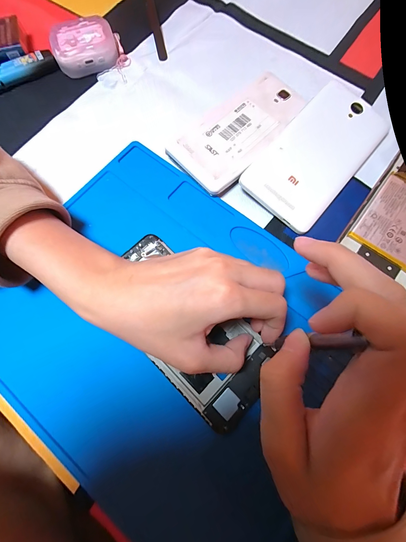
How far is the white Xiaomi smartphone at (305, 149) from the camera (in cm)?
23.9
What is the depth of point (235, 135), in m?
0.243
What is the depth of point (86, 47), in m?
0.264
